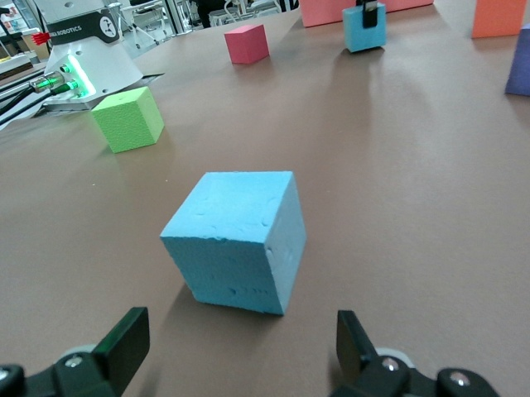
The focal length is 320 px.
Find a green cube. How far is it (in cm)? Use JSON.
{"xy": [127, 116], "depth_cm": 40.4}
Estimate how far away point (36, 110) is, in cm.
70.1
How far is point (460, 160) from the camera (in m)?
0.262
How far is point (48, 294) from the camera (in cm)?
24.1
